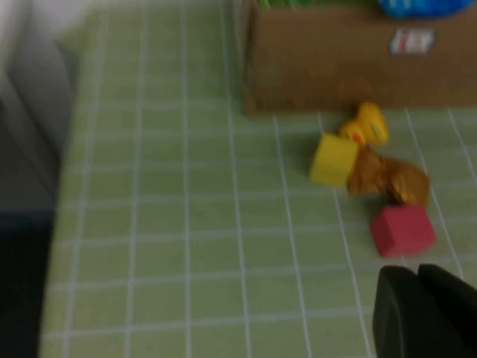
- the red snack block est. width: 5.1 centimetres
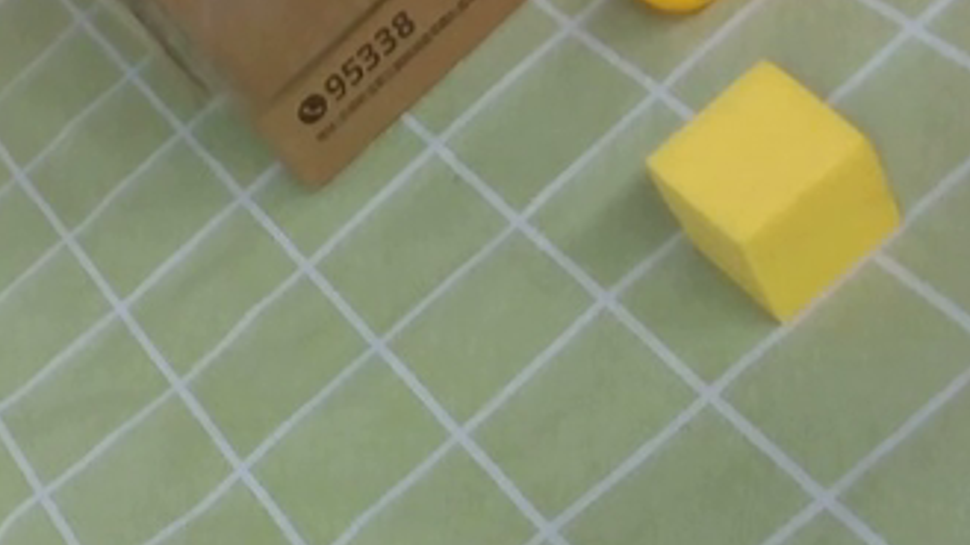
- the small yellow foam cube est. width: 4.3 centimetres
